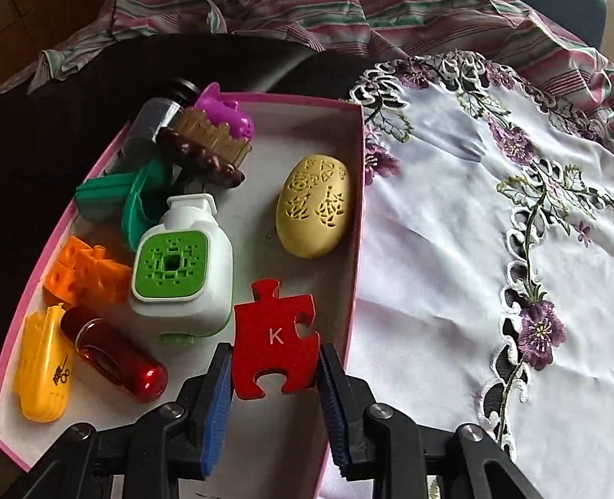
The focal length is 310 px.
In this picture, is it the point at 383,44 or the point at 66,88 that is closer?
the point at 66,88

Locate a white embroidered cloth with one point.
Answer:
(509,243)

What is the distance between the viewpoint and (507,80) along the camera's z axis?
331mm

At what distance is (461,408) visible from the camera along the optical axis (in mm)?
147

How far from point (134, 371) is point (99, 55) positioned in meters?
0.606

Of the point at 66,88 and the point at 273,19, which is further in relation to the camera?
the point at 273,19

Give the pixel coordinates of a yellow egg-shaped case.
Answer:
(314, 206)

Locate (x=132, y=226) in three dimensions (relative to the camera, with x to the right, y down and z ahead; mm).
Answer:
(-100, -15, 159)

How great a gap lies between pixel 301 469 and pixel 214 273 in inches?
4.10

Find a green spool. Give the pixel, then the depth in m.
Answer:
(130, 198), 0.160 m

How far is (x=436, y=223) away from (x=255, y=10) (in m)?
0.581

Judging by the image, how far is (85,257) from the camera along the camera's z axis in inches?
6.00

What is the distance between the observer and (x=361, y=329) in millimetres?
168

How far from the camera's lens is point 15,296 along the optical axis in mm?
167

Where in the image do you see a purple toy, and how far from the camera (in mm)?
[226, 114], 211 mm

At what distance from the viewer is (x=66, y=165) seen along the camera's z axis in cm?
24.3

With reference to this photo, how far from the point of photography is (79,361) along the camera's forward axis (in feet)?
0.464

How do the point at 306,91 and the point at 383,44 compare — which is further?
the point at 383,44

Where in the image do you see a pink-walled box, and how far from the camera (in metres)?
(355, 198), 0.185 metres

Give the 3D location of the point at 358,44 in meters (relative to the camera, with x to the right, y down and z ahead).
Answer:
(0.101, -0.362, 0.461)

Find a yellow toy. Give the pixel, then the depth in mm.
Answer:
[41,371], 112 mm

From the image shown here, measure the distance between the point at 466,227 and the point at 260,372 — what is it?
0.185 meters

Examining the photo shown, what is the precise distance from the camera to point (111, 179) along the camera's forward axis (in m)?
0.171
